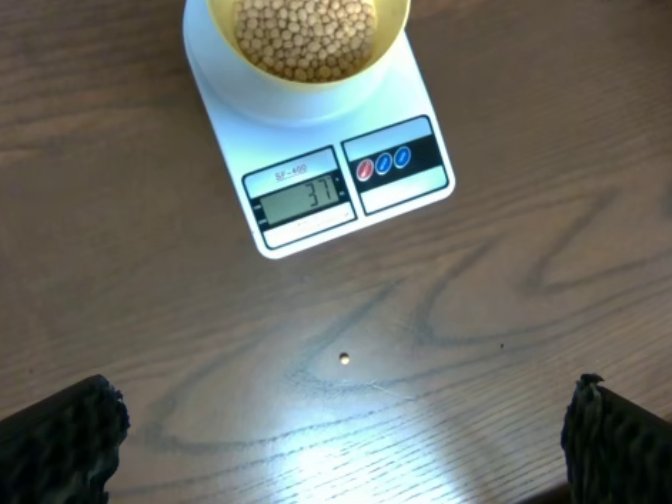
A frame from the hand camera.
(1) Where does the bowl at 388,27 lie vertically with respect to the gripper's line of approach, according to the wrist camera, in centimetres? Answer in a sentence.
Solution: From the hand camera's perspective, the bowl at 388,27 is offset from the gripper centerline by 6.9 cm up.
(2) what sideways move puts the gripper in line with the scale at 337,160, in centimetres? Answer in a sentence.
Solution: Seen from the wrist camera, the scale at 337,160 is offset from the fingertips by 0.8 cm left.
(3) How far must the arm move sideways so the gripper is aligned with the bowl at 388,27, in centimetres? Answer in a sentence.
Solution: To be in line with the bowl at 388,27, the fingertips should slide 2.5 cm right.
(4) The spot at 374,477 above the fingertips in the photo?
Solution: No.
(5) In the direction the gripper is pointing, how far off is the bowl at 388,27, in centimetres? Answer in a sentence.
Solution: Along where the gripper points, the separation between its tips and the bowl at 388,27 is 25.4 cm.
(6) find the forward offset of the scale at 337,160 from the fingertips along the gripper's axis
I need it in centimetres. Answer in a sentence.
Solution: The along-axis distance from the fingertips to the scale at 337,160 works out to 25.2 cm.
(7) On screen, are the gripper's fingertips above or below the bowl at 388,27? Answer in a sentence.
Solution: The gripper's fingertips appear below the bowl at 388,27 in the frame.
